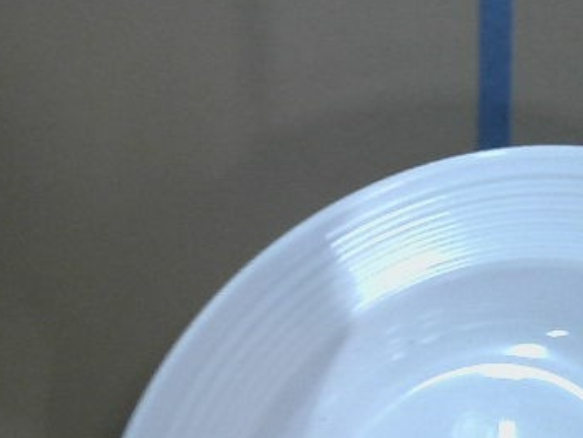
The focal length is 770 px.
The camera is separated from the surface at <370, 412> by 211 millimeters.
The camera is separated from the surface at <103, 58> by 213 millimeters.
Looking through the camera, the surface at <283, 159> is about 219 millimeters away.
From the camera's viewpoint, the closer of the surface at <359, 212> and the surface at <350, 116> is the surface at <359, 212>.
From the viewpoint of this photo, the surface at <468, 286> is 201 millimeters away.
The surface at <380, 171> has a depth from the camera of 222 millimeters.
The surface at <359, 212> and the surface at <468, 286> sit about 38 millimeters from each other.
